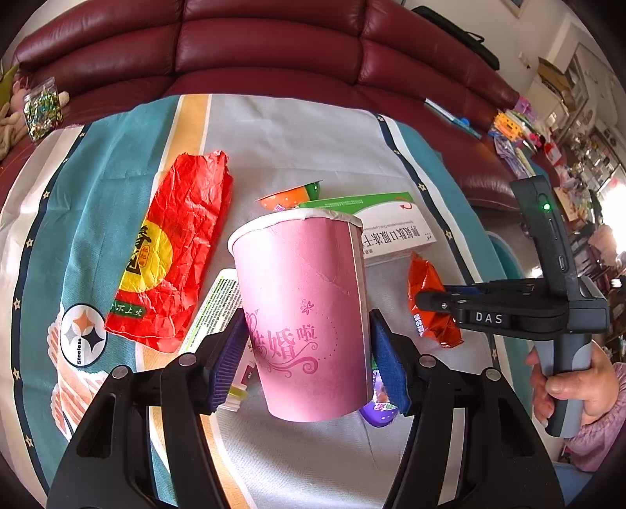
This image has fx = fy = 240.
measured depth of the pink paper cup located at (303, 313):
8.8cm
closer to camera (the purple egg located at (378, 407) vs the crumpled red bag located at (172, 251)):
the purple egg
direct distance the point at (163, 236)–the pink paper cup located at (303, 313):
17.8cm
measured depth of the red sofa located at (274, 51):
61.9cm
